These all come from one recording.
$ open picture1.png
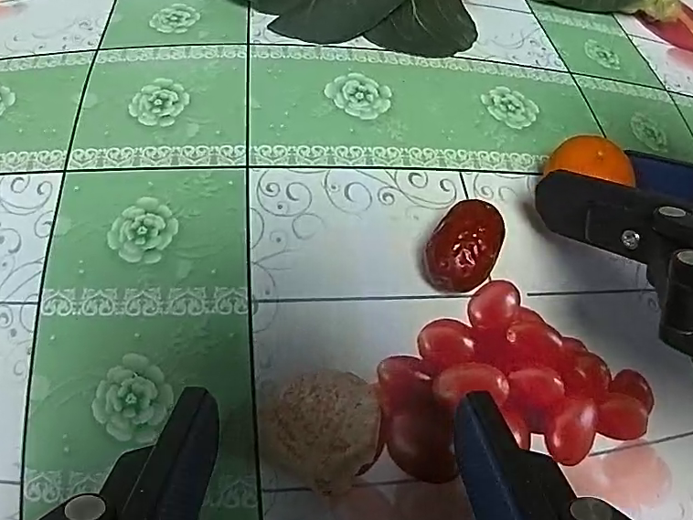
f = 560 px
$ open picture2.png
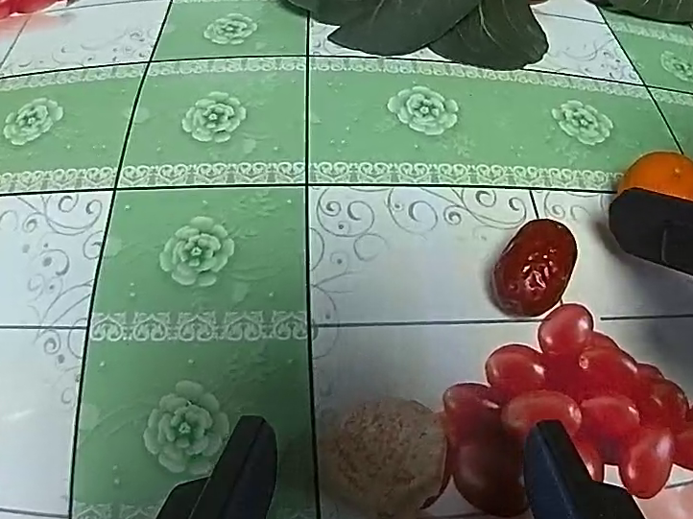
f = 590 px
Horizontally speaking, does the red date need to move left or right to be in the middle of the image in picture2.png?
Left.
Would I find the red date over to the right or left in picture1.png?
Right.
